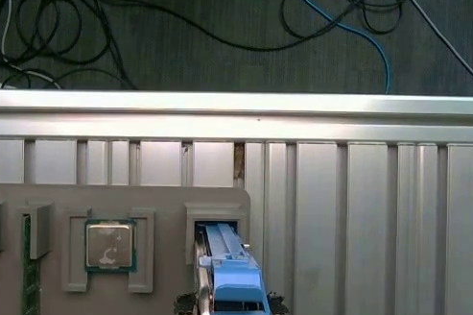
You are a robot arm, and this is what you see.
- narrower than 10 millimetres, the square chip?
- nope
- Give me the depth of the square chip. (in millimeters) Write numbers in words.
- two hundred sixty-six millimetres
